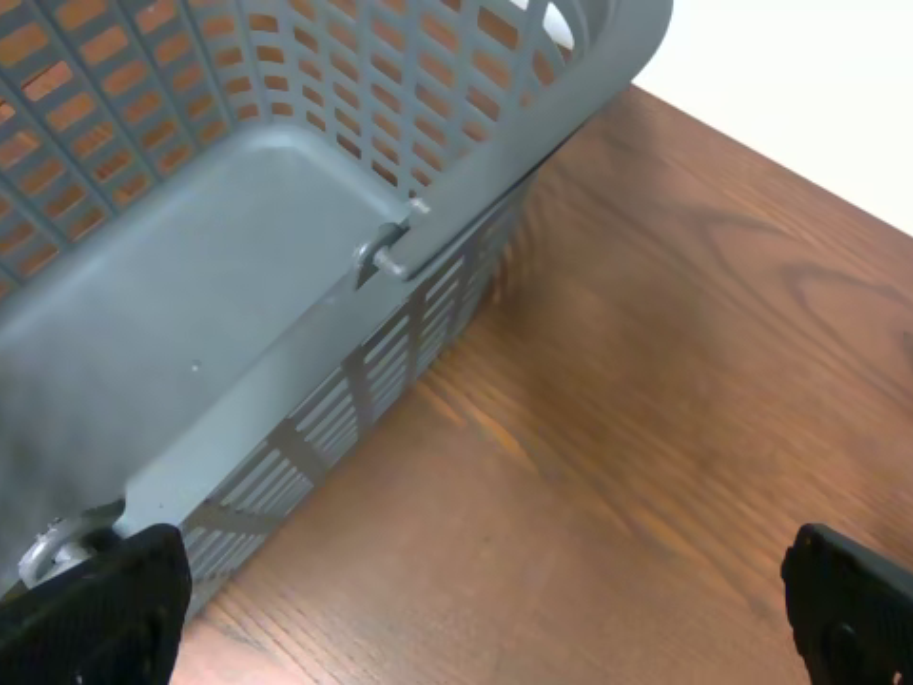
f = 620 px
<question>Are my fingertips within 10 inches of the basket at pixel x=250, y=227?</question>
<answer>nope</answer>
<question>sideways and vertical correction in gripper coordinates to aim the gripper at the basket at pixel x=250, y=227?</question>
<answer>6.6 inches to the left, 1.9 inches down</answer>
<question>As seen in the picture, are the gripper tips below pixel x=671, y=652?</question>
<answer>nope</answer>
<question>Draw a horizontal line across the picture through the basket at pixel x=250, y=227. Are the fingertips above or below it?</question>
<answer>below</answer>
